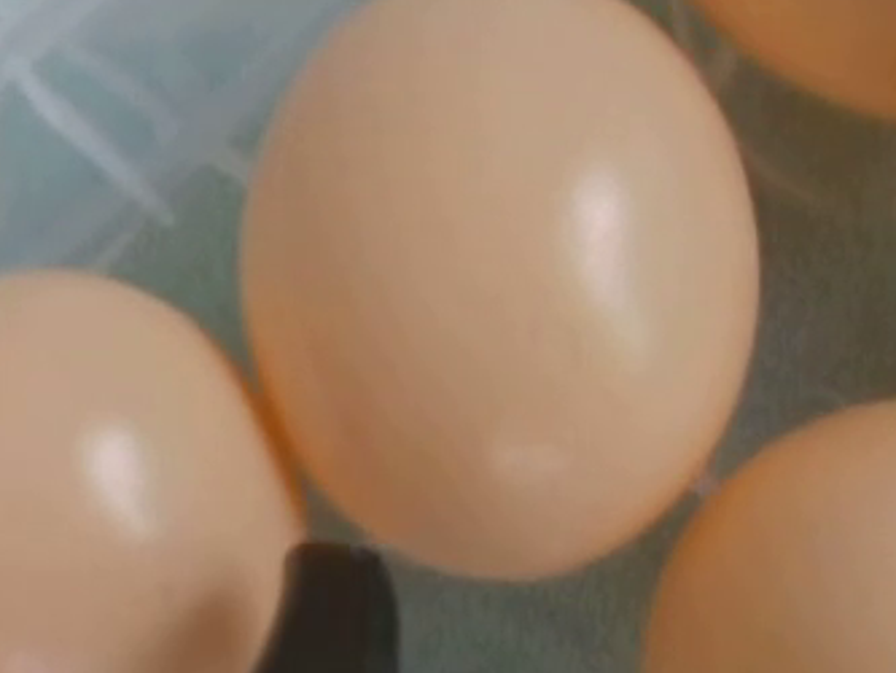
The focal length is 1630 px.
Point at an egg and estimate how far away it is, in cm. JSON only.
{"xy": [501, 227], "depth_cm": 12.8}
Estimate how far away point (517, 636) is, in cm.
17.1
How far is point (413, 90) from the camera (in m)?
0.133
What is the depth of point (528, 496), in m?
0.131
